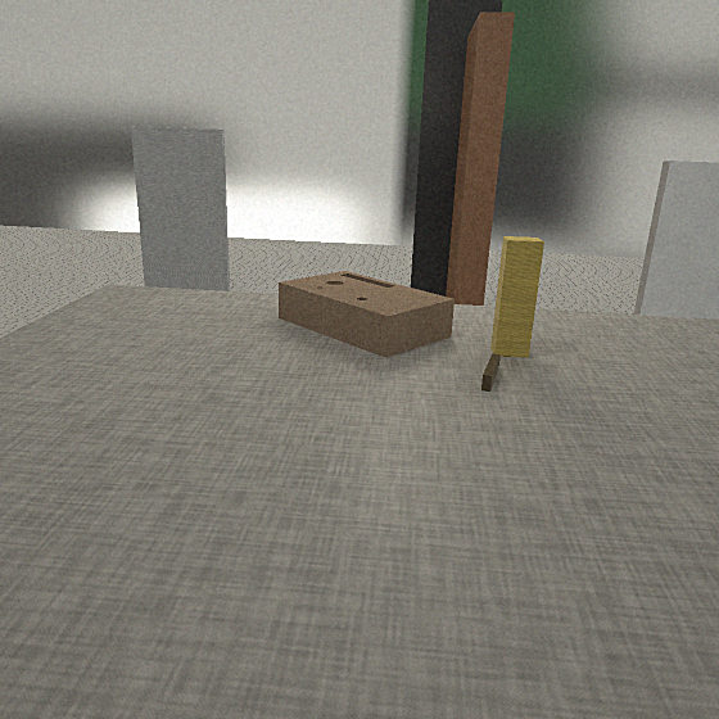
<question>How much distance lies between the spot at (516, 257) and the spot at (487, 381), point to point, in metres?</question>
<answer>0.17 m</answer>
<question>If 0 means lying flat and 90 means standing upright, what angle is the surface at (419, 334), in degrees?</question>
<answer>90°</answer>
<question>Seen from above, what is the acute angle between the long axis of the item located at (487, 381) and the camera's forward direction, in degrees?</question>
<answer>18°</answer>
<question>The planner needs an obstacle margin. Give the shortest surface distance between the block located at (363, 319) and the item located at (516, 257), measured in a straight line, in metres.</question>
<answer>0.06 m</answer>
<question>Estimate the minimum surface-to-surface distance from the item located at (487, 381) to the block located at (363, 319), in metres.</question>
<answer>0.10 m</answer>
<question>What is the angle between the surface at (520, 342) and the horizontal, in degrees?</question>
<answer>90°</answer>
